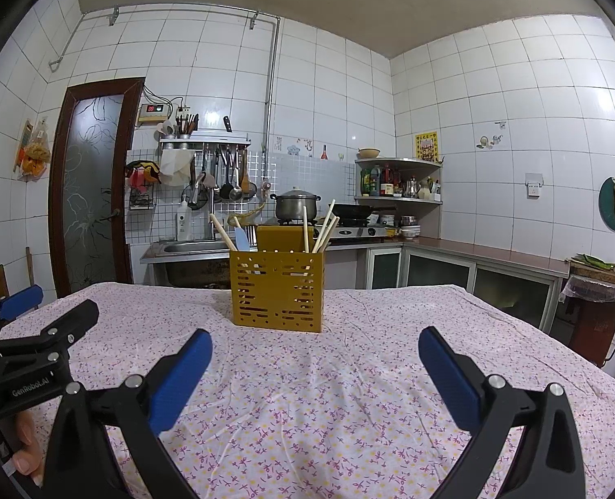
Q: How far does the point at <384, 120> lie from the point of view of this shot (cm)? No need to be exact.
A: 216 centimeters
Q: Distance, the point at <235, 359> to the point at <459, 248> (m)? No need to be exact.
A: 1.52 meters
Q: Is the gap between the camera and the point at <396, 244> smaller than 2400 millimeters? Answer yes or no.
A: yes
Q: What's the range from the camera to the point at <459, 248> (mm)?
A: 1380 millimeters
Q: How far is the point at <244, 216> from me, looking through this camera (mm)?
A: 1594 millimeters
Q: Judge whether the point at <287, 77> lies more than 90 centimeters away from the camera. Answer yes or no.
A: yes
